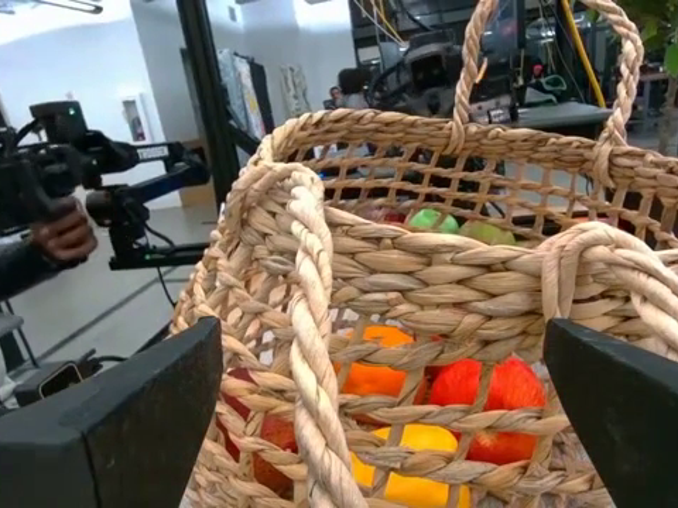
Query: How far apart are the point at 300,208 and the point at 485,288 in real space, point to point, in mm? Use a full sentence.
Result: The direct distance between the point at 300,208 and the point at 485,288 works out to 61 mm.
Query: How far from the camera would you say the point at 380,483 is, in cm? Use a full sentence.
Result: Relative to the camera, the point at 380,483 sits at a depth of 15.1 cm.
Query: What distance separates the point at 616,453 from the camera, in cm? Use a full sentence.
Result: The camera is separated from the point at 616,453 by 8.3 cm.
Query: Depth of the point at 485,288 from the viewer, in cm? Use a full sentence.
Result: The camera is separated from the point at 485,288 by 13.6 cm.
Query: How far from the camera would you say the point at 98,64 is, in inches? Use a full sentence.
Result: The point at 98,64 appears at a camera distance of 185.2 in.
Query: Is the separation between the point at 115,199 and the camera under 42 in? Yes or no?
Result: yes
